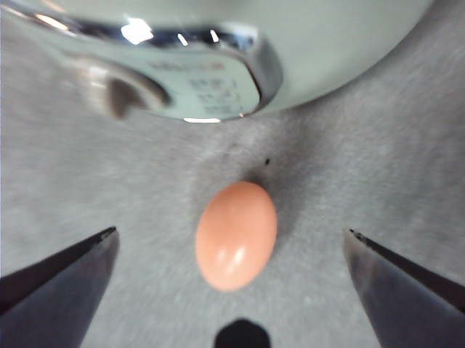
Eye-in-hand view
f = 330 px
Let me know the depth of the egg. In cm, please. Leave out the unit. 16.8
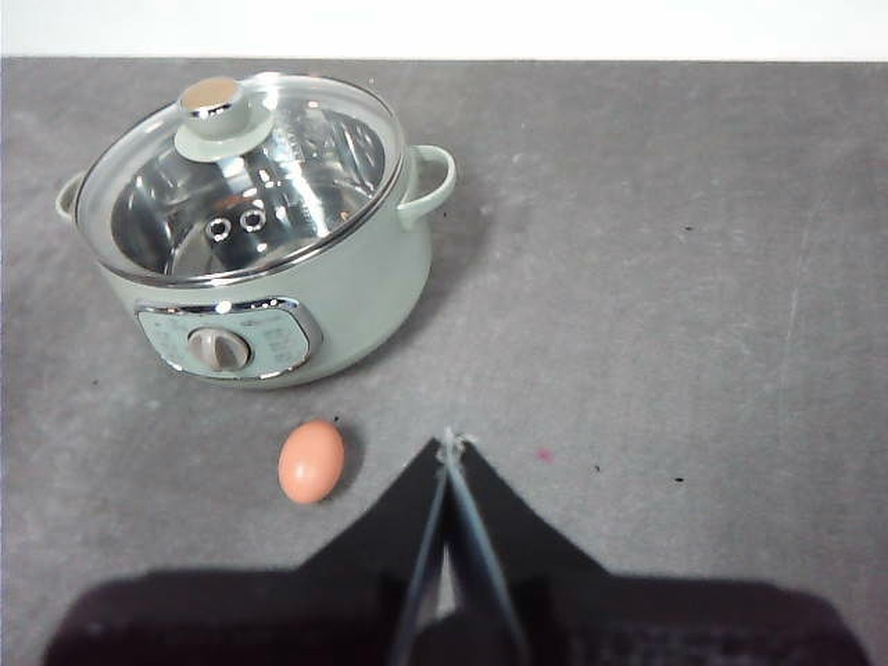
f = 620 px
Let me know the depth of the pot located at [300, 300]. In cm, please. Leave out the unit. 40.6
